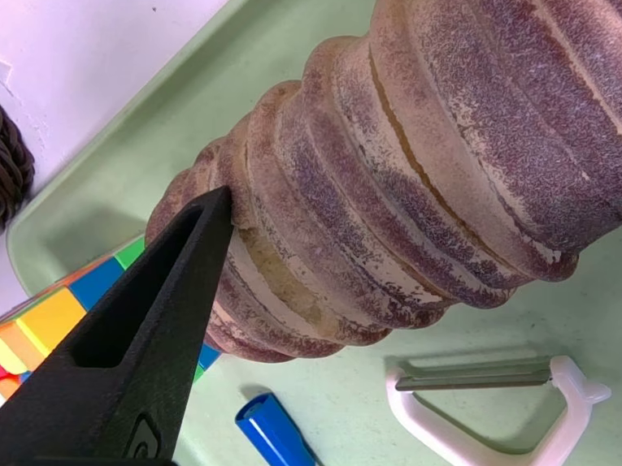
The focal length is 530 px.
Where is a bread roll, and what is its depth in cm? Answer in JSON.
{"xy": [450, 140], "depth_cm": 8.2}
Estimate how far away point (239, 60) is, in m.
0.150
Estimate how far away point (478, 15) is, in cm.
7.7
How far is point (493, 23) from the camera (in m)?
0.075
